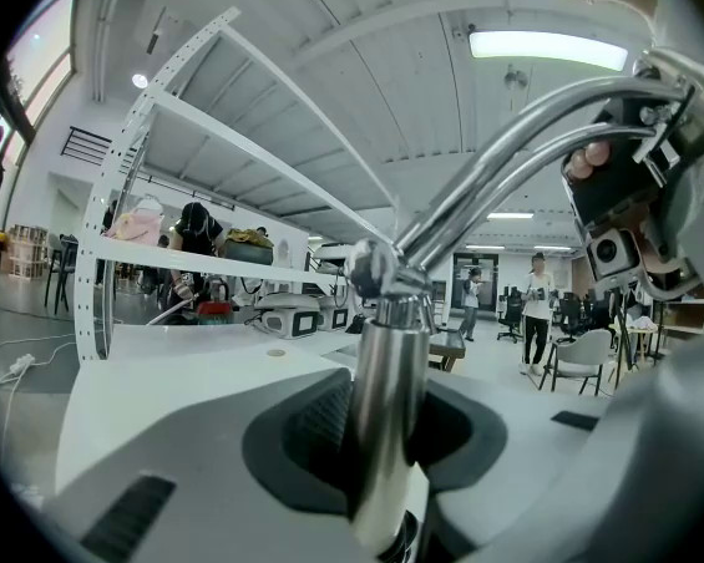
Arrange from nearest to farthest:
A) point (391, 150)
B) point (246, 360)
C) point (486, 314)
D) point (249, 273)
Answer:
point (246, 360), point (249, 273), point (391, 150), point (486, 314)

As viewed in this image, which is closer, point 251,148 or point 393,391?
point 393,391

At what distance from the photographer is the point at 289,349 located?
1.917 feet

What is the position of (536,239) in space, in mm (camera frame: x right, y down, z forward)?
(5703, -1240, 4224)

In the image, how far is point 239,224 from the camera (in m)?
3.407

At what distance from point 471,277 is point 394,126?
3.347 m

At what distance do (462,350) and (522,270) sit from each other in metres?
6.256

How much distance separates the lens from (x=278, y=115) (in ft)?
2.469

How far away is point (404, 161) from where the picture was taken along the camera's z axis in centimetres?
235.2

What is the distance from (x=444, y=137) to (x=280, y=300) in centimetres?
247.6

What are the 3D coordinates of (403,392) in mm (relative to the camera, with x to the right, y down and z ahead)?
(20, 45, 68)

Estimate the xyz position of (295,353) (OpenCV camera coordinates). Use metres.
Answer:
(-0.175, 0.222, 0.560)

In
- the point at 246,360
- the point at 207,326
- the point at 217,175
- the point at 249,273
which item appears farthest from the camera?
the point at 207,326

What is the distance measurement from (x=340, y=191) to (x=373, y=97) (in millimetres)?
1067

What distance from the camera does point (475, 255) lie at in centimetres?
531.3

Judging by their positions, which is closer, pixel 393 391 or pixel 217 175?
pixel 393 391

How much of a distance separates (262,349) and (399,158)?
9.345 feet

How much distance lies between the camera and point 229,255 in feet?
2.737

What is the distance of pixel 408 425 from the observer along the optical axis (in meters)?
0.069

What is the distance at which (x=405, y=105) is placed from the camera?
1.415 metres

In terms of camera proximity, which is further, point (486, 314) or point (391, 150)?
point (486, 314)

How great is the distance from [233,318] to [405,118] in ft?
8.472

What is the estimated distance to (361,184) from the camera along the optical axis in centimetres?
144.3
